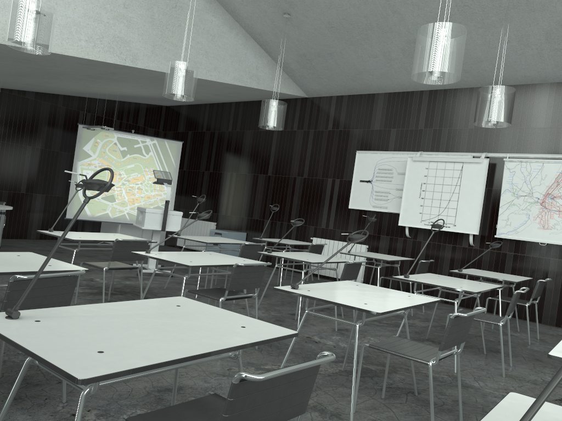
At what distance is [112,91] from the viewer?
8762 mm

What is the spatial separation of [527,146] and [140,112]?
26.0ft

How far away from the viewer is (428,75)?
3.73 meters

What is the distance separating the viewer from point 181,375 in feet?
10.2

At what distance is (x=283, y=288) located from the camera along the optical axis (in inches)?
114

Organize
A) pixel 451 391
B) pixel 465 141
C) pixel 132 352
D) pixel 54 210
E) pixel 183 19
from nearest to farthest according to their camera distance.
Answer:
pixel 132 352
pixel 451 391
pixel 183 19
pixel 465 141
pixel 54 210

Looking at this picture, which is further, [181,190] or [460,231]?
[181,190]

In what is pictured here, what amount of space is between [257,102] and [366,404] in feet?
25.2

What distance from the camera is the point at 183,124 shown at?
11.1 metres

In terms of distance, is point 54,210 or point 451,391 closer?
point 451,391

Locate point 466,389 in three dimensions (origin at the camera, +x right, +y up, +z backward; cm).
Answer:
(132, -128, -346)

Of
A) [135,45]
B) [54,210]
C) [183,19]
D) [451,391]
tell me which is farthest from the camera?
[54,210]

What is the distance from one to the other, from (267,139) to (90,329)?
8174 millimetres

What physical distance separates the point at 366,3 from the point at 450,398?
16.2ft

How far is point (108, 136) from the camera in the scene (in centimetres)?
938

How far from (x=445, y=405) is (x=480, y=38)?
193 inches

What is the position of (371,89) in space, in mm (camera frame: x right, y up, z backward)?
(1517, 2033, -8178)

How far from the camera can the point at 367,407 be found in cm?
293

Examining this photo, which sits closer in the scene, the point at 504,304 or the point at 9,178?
the point at 504,304

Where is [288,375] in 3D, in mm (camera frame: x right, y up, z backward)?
(23, -478, -1407)

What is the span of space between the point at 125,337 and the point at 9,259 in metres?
1.63

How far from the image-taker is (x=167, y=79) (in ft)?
17.7

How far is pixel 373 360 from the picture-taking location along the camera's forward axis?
3896 millimetres
